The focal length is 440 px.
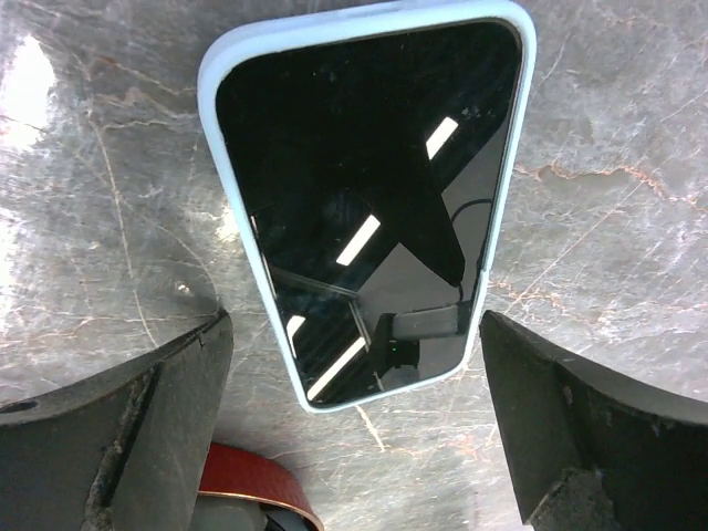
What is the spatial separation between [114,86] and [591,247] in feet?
0.56

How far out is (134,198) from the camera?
0.11 m

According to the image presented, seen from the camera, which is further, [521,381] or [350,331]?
[350,331]

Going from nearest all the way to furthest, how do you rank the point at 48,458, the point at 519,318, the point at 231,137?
the point at 48,458
the point at 231,137
the point at 519,318

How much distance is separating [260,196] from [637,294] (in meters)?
0.20

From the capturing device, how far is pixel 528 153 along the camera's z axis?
13.2cm

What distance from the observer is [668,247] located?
18.9 cm

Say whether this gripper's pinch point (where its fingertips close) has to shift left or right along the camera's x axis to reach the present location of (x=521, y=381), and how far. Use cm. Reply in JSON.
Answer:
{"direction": "right", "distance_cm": 4.3}

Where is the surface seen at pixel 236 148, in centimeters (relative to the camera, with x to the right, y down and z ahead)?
(-2.7, -2.6, 9.5)

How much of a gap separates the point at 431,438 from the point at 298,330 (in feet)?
0.55

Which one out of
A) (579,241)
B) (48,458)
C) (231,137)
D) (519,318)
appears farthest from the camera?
(519,318)

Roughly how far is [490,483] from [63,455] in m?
0.39

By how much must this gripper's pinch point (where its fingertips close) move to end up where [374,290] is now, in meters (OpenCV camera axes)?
(0.006, -0.011, -0.008)

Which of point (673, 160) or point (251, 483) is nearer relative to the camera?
point (673, 160)

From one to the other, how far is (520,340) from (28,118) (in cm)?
12.6

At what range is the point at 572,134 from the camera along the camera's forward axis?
13.1 cm

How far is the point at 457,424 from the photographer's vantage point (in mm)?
267

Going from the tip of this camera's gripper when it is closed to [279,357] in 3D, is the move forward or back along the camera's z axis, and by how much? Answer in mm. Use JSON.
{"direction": "forward", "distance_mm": 22}

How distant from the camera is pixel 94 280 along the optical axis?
12.3 cm

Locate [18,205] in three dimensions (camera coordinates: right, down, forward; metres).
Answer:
(-0.082, -0.015, 0.103)

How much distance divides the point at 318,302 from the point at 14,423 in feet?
0.28

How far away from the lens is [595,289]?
7.80 inches

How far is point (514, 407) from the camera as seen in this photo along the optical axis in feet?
0.38

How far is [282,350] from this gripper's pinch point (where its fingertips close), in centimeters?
2.7

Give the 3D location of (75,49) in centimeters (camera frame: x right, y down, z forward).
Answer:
(-5.6, -4.3, 8.4)

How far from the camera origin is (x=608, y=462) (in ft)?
0.24
